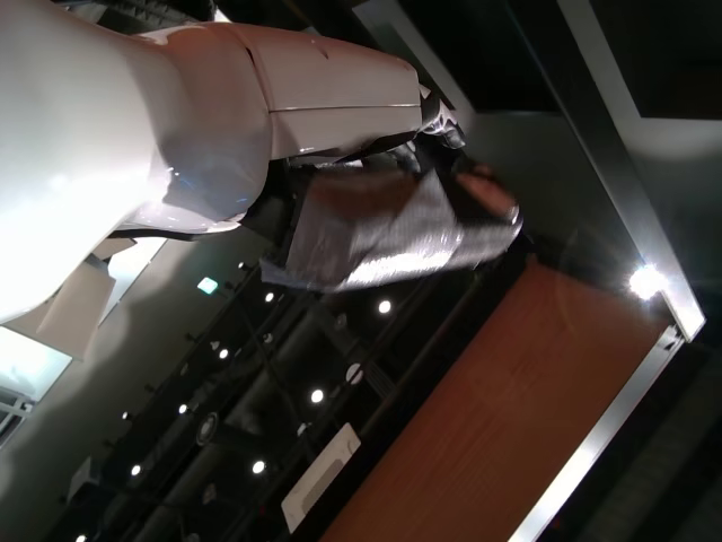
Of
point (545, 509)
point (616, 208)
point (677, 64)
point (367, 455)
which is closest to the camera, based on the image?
point (616, 208)

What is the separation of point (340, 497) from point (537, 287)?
1.563 feet

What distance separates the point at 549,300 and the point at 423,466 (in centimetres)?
32.5

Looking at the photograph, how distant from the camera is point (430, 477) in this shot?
0.676 m

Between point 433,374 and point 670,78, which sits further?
point 670,78

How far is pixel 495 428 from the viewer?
647 mm

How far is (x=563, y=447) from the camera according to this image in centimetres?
56.0

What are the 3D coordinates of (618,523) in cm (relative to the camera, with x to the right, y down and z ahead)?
(146.4, 149.2, 262.1)

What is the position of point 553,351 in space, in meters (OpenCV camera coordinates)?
(0.263, 0.116, 0.645)

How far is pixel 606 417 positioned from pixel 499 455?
15.5 cm

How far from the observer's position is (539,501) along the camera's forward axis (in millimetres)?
547

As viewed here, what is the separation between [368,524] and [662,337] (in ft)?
1.658

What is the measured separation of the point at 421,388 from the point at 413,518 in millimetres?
200

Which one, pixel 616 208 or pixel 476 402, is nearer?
pixel 616 208

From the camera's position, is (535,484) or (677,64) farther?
(677,64)

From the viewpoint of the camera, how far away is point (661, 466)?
2.616 m

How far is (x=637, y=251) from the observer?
43.7 cm

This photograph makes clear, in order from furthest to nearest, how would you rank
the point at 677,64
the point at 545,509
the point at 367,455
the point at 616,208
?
the point at 677,64, the point at 367,455, the point at 545,509, the point at 616,208

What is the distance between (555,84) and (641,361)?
385 millimetres

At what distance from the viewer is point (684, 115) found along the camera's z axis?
1739 millimetres

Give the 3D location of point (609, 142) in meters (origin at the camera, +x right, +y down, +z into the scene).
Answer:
(0.193, -0.104, 0.359)

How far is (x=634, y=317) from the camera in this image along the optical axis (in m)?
0.577

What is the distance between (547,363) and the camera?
2.108 feet
